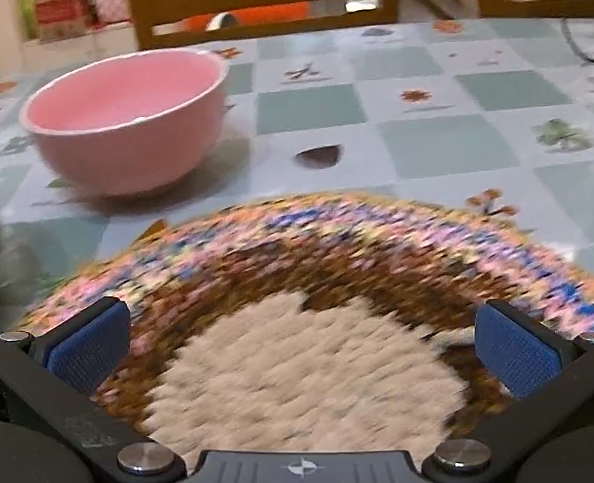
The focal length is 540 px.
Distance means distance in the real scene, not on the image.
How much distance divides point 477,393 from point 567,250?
13.2 centimetres

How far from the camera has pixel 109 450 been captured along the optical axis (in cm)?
6.5

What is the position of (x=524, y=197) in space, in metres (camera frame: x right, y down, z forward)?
(0.158, -0.028, 0.352)

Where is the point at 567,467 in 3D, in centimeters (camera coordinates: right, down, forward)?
(3.3, 2.9, 5.7)

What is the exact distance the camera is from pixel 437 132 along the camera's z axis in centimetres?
43.7

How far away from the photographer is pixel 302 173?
0.402 meters

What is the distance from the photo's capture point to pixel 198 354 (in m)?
0.256

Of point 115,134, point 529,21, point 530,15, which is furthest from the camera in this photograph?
point 530,15

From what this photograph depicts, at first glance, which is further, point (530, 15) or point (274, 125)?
point (530, 15)

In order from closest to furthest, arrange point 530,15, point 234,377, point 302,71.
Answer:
point 234,377, point 302,71, point 530,15

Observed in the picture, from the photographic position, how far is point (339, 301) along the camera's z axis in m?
0.278

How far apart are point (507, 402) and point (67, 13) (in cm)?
253.3

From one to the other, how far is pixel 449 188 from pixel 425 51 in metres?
0.304

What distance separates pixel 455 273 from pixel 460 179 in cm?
11.2

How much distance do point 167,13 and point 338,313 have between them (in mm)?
629

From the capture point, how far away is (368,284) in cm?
28.9

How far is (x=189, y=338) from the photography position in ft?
0.873

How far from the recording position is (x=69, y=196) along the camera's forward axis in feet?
1.335

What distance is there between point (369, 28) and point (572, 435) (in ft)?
2.277

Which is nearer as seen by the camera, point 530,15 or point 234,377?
point 234,377

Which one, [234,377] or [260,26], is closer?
[234,377]

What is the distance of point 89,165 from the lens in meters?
0.337

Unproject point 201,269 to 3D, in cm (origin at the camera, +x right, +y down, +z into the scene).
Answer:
(-5.5, 1.7, 31.3)
